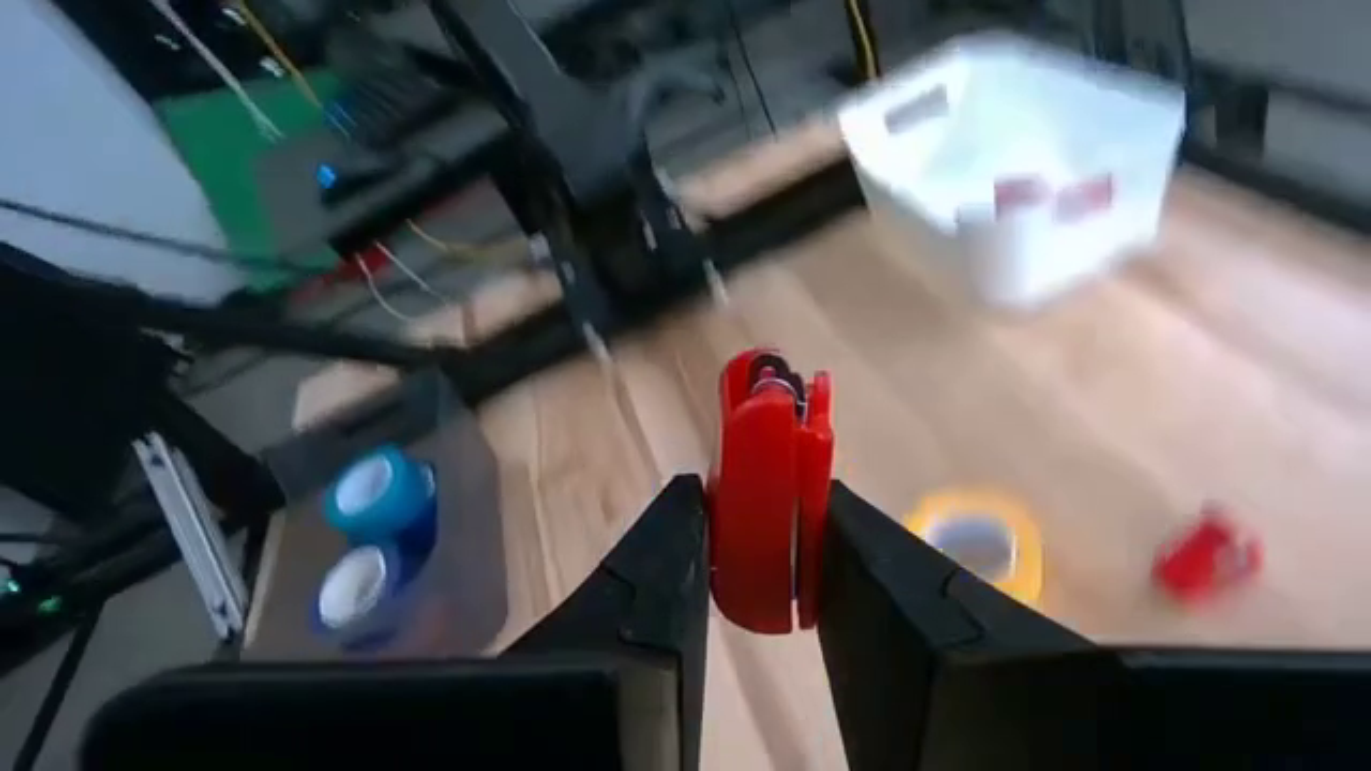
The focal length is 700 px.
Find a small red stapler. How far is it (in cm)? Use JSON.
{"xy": [765, 482], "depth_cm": 9.3}
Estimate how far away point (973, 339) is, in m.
0.43
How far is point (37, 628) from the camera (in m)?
0.57
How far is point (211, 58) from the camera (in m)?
2.75
